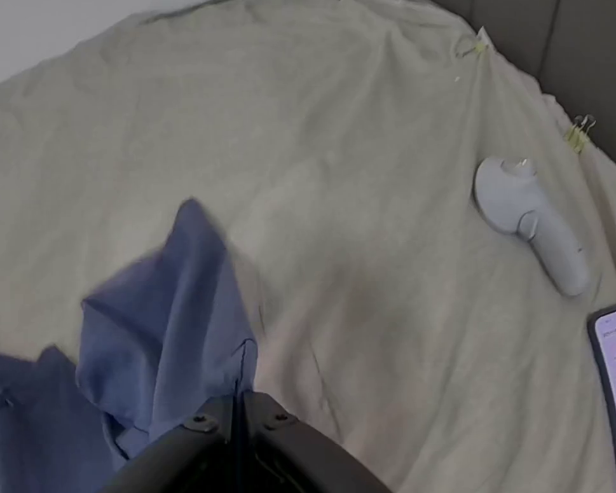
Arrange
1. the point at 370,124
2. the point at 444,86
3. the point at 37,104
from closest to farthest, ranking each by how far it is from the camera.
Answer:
the point at 370,124 < the point at 444,86 < the point at 37,104

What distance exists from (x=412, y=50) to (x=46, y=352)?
0.53 metres

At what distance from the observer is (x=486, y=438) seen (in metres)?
0.20

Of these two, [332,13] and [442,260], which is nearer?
[442,260]

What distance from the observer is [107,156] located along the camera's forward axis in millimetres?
357

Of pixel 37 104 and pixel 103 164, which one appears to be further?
pixel 37 104

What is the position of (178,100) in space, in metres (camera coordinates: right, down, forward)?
(-0.158, -0.186, 0.410)

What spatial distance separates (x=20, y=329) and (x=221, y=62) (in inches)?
16.66

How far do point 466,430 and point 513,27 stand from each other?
1.470ft

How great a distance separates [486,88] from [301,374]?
0.36 m

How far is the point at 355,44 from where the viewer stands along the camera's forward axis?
1.474 ft

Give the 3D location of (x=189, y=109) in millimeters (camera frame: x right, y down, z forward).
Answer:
(-137, -165, 394)

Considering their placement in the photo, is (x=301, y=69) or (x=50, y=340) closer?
(x=50, y=340)

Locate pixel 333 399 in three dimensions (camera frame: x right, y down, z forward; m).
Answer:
(0.018, 0.096, 0.216)

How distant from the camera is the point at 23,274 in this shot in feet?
0.89

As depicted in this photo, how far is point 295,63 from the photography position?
1.418 ft

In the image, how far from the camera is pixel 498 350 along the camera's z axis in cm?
22.8

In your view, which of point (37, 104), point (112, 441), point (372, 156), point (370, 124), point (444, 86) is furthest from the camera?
point (37, 104)

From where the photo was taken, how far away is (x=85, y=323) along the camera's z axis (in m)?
0.23

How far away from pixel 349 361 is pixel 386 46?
0.41m

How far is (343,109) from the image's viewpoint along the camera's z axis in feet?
1.19

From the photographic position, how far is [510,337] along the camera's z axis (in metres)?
0.23

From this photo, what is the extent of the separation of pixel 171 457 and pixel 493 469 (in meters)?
0.21
